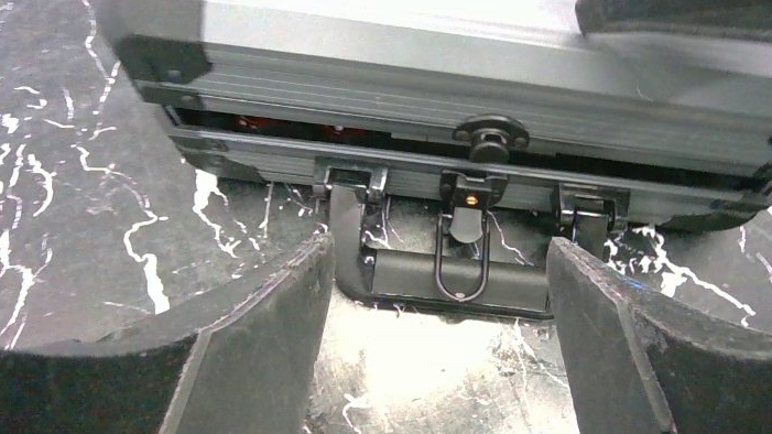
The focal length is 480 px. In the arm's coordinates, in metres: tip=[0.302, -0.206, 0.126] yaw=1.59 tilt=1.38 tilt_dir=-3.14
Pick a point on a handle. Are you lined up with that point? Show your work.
Handle: pixel (450, 277)
Going straight down, the gripper lands at: (421, 326)
Gap right in the picture ≈ 0.012 m
Gap up in the picture ≈ 0.020 m
Picture right, in the arm's axes = (cos(yaw), sin(yaw)) = (cos(1.59), sin(1.59)) = (-0.019, 1.000)
Picture up, in the arm's axes = (-sin(yaw), cos(yaw)) = (-1.000, -0.019)
Move = gap right × picture right + gap up × picture up = 0.012 × (-0.019, 1.000) + 0.020 × (-1.000, -0.019) = (-0.020, 0.012) m
Target = tip + move = (0.302, -0.206) + (-0.020, 0.012) = (0.282, -0.194) m
Length of the move = √((-0.020)² + 0.012²) = 0.023 m
Lined up (within 0.02 m)? 0.023 ≥ 0.02, so no
